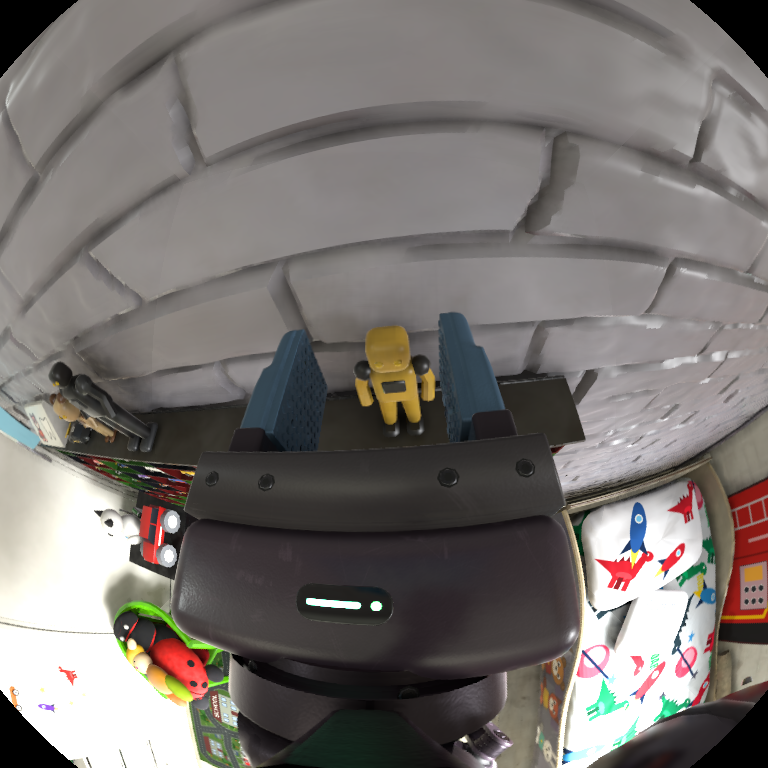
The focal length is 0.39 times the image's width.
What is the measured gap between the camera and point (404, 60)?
0.060 metres

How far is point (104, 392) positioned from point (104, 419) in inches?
2.15

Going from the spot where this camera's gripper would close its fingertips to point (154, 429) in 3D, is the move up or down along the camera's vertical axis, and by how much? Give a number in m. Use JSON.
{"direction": "down", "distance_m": 0.064}

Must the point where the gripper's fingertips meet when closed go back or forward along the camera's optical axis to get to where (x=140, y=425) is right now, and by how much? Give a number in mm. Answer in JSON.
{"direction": "forward", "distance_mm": 111}

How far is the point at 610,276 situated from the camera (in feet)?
0.456

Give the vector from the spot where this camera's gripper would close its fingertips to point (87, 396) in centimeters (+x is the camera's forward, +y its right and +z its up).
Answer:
(4.5, -27.1, -2.5)

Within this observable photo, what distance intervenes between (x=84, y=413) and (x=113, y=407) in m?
0.063

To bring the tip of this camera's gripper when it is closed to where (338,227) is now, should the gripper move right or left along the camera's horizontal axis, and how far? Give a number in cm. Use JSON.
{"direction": "left", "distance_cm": 1.9}

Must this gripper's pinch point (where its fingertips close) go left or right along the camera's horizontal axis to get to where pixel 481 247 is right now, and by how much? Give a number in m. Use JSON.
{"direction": "right", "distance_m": 0.054}

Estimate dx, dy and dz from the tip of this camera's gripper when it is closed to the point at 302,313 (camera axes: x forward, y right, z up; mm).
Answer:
(44, -47, 30)

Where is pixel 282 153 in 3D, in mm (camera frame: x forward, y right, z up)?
(95, -44, 99)

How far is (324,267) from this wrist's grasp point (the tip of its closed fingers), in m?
0.058

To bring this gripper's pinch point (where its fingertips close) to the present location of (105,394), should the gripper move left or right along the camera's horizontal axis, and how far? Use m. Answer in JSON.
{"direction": "left", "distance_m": 0.253}

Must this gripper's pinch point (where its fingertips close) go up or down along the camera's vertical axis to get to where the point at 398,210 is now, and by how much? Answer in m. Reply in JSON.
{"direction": "up", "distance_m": 0.066}

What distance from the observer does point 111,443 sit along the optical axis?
0.876 feet

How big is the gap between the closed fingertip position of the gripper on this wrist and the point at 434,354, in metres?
0.092

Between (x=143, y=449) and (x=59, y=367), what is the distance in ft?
0.437

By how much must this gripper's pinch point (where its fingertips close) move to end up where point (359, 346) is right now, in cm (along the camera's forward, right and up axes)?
(7.5, -1.4, 1.3)

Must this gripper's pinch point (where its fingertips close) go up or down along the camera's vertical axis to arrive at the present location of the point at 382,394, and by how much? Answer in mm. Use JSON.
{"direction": "down", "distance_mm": 20}

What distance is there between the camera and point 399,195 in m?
0.113
